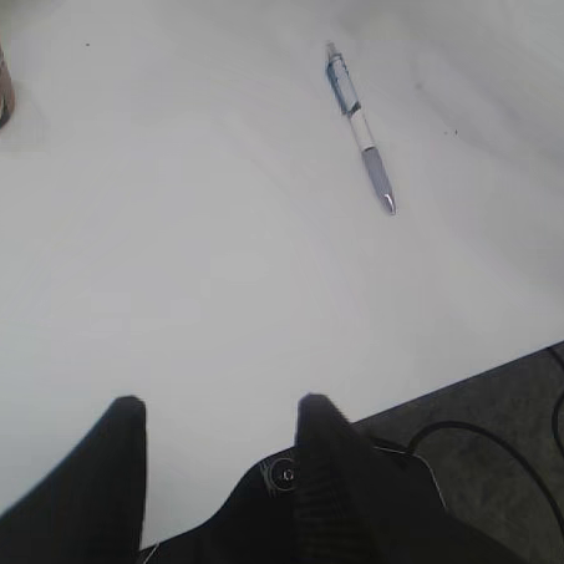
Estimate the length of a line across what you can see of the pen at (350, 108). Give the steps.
Real size ≈ 14.6 cm
Edge pixels: (327, 45), (390, 213)
Apparent size = sqrt((390 - 327)^2 + (213 - 45)^2) = 179 px
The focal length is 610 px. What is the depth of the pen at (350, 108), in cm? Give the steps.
Distance from the camera = focal length * real size / apparent size = 610 * 14.6 / 179 = 49.8 cm
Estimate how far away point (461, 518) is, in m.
1.265
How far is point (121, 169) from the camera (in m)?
0.444
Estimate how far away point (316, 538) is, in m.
0.102
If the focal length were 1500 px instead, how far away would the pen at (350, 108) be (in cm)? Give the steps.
Distance from the camera = focal length * real size / apparent size = 1500 * 14.6 / 179 = 122.3 cm
